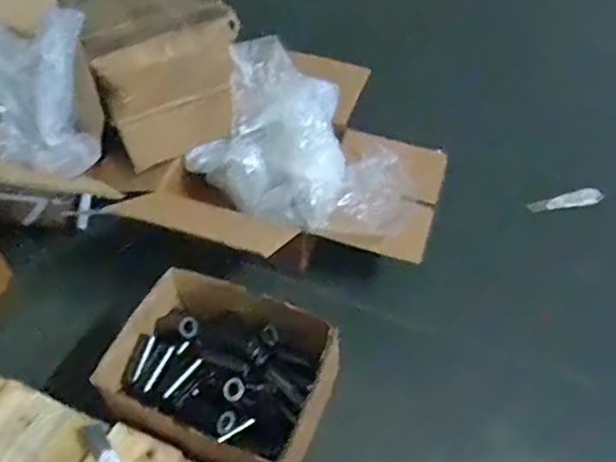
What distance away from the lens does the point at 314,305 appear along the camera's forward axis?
0.82 metres

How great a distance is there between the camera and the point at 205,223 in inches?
32.69

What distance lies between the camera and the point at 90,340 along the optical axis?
820 mm

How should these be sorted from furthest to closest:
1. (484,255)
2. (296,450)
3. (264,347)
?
(484,255) → (264,347) → (296,450)

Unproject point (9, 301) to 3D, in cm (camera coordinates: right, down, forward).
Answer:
(-38.2, 9.0, 81.4)

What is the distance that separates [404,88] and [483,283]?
1.023ft

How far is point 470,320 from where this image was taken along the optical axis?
0.77 metres

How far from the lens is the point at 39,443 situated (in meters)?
0.61

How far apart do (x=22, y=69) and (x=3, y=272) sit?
26.1 centimetres

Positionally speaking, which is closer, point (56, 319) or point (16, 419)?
point (16, 419)

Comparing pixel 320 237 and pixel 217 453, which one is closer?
pixel 217 453

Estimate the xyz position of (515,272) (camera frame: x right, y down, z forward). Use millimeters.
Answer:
(244, 49, 751)

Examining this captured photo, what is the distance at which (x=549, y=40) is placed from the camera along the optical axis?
2.150 feet

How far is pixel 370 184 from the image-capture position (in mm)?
826

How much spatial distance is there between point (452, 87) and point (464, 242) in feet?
0.68

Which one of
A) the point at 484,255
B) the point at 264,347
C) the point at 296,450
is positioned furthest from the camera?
the point at 484,255

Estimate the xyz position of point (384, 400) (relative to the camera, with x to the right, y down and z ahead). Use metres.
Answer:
(0.096, 0.213, 0.805)

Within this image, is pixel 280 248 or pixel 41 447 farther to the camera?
pixel 280 248

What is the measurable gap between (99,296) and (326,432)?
0.35m

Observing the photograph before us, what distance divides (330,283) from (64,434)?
1.163 feet

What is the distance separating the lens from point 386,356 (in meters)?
0.80

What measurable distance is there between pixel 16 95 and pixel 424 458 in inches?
27.18

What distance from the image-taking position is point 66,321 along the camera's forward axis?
82.6 centimetres
